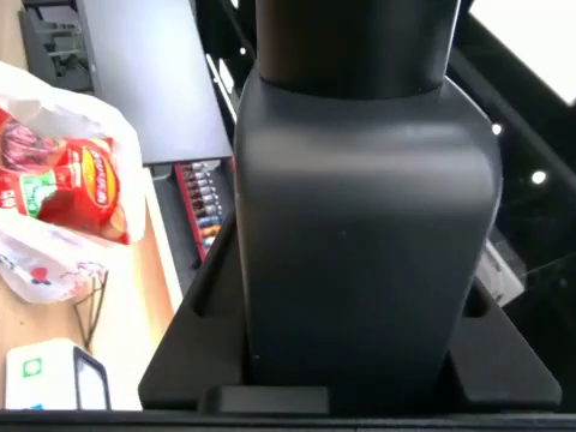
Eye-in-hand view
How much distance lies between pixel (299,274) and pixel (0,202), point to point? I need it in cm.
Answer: 47.6 cm
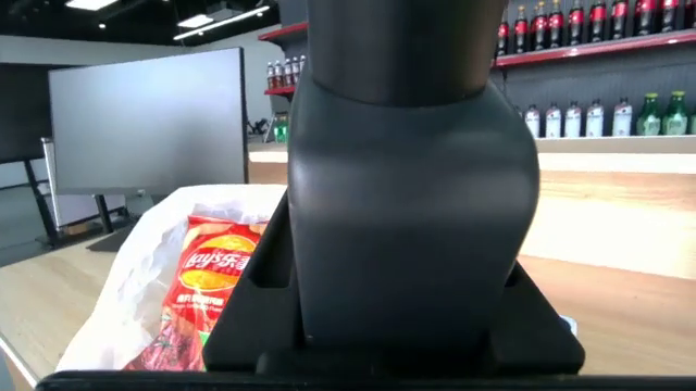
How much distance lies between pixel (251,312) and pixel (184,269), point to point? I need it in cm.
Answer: 32.1 cm
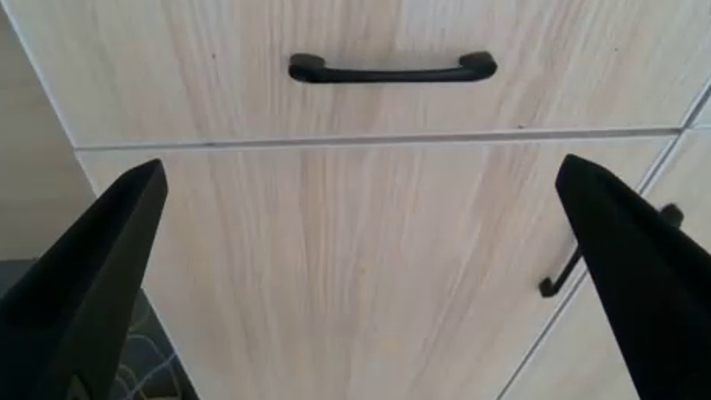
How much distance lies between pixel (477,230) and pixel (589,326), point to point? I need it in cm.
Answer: 35.4 cm
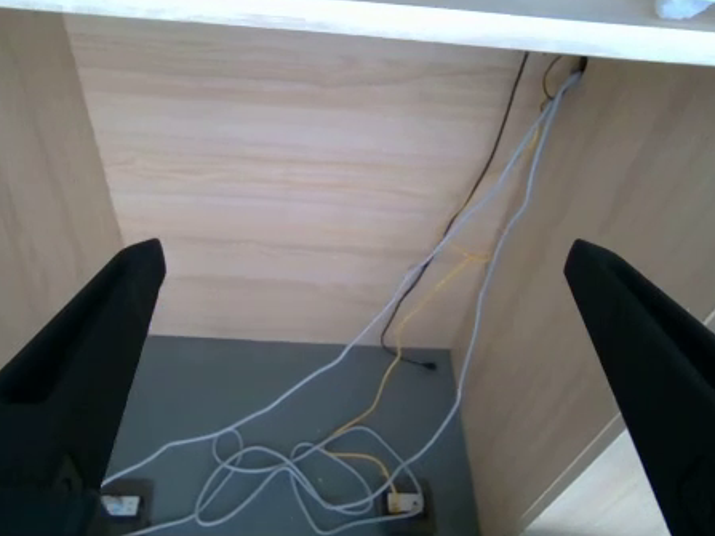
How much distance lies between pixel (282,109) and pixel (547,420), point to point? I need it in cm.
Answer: 63.7 cm
